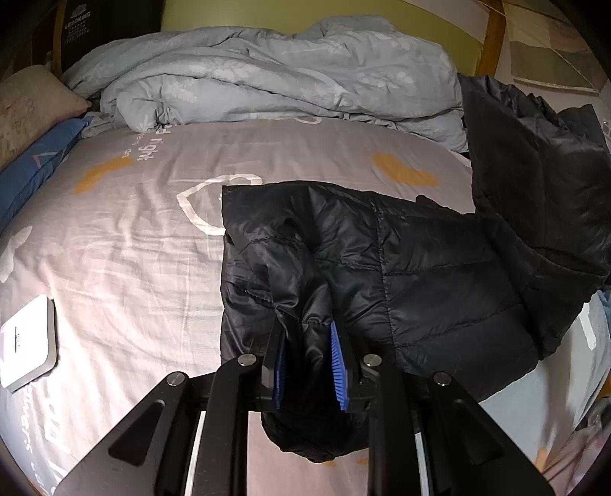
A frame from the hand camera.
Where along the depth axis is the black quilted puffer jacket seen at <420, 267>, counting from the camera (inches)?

Roughly 5 inches.

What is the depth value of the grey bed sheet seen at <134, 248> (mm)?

Roughly 207 millimetres.

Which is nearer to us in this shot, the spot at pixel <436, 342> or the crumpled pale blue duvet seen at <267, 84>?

The spot at pixel <436, 342>.

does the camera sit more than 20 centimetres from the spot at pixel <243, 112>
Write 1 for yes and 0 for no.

1

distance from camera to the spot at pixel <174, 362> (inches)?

Roughly 6 inches.

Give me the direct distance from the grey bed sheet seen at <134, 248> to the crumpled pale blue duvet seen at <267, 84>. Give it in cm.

Roughly 44 centimetres.

